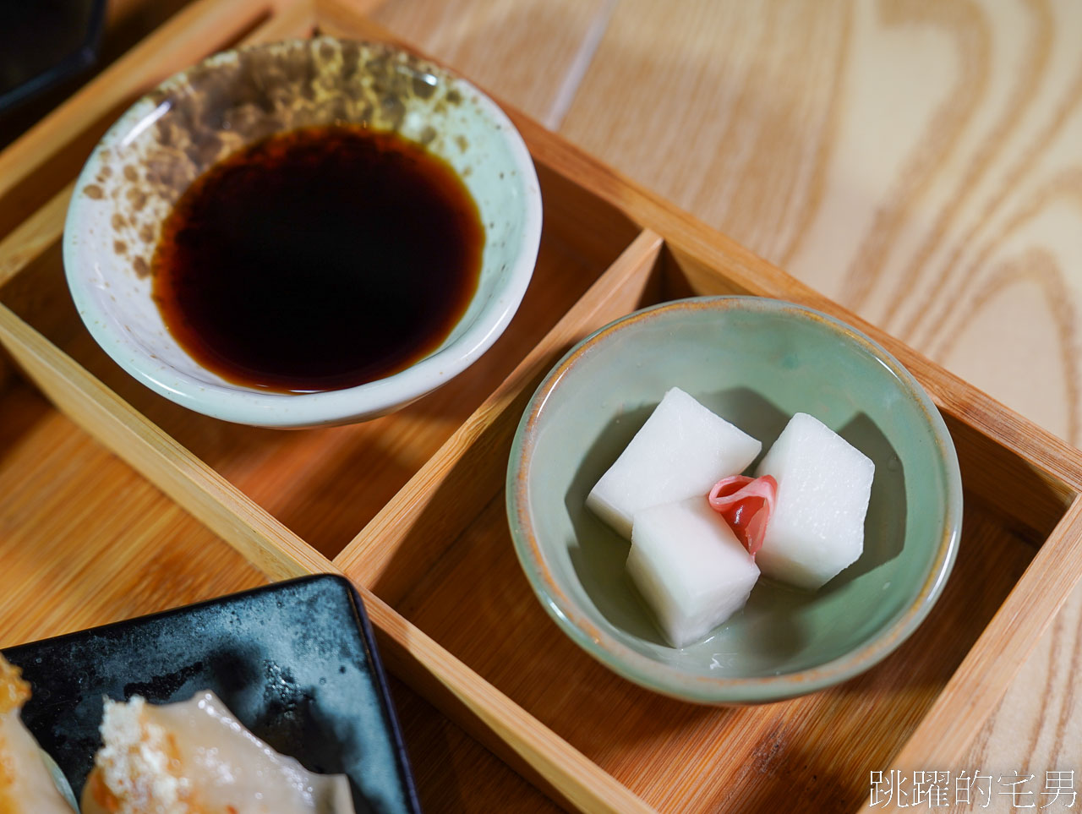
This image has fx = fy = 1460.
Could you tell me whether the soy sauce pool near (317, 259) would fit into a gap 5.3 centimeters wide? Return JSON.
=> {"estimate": false}
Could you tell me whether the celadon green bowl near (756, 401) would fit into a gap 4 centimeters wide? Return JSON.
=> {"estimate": false}
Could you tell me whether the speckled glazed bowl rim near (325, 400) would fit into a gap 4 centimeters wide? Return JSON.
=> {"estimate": false}
